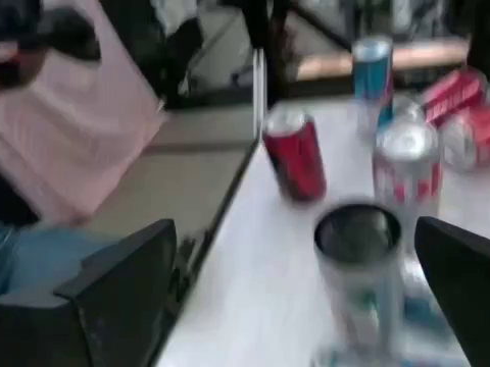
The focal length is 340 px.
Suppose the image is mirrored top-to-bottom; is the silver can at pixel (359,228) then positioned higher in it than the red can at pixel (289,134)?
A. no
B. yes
B
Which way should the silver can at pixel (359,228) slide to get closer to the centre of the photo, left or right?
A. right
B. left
B
